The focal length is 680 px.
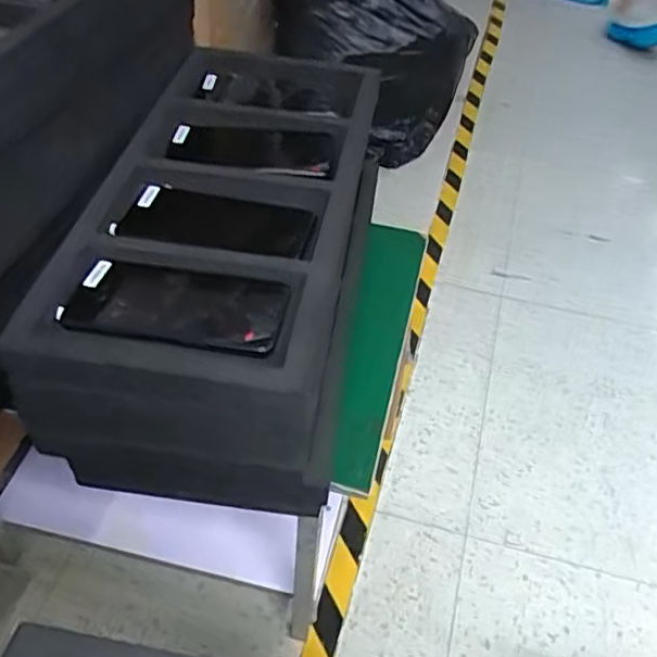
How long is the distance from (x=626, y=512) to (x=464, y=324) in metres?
0.511

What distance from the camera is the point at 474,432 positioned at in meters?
1.266

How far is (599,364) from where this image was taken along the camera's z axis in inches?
55.37

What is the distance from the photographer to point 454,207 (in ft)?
5.889

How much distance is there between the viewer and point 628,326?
1470 mm

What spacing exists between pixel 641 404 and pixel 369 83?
90.7 cm

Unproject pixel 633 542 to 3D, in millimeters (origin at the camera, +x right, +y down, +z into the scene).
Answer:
(509, 357, 1127)

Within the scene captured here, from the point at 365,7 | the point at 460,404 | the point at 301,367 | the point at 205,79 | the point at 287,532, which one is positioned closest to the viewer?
the point at 301,367

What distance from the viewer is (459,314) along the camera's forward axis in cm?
152.7

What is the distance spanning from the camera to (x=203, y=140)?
0.710 metres

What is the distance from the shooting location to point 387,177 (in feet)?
6.068

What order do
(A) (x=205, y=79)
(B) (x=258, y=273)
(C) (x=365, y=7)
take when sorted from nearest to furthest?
(B) (x=258, y=273) < (A) (x=205, y=79) < (C) (x=365, y=7)

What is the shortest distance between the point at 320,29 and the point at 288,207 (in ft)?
5.011

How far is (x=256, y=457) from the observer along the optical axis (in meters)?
0.522

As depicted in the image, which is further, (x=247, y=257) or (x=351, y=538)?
(x=351, y=538)

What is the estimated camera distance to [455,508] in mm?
1153

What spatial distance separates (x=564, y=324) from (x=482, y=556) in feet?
1.955

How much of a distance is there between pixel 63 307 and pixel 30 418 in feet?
0.291

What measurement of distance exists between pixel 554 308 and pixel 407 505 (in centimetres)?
60.0

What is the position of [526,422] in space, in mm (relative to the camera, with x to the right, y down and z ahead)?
(372, 178, 1276)

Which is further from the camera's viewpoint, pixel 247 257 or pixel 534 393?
pixel 534 393

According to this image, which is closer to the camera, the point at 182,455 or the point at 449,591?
the point at 182,455

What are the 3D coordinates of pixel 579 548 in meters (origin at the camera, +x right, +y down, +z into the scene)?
(0.417, 0.366, 1.123)
